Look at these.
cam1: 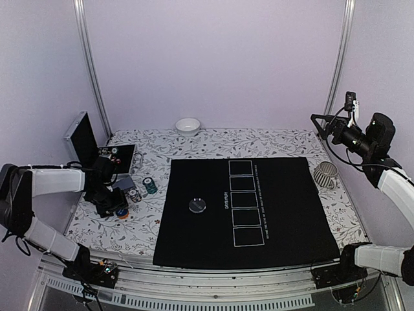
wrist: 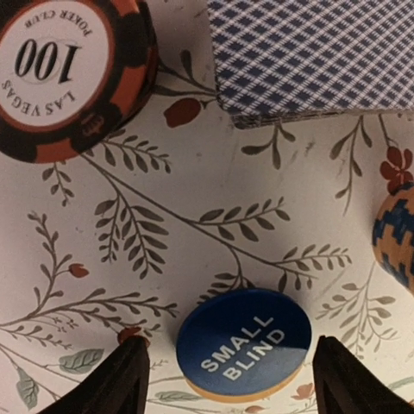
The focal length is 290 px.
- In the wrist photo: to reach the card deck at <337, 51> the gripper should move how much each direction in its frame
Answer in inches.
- 1.0 inches right, 3.7 inches up and 0.3 inches forward in the hand's frame.
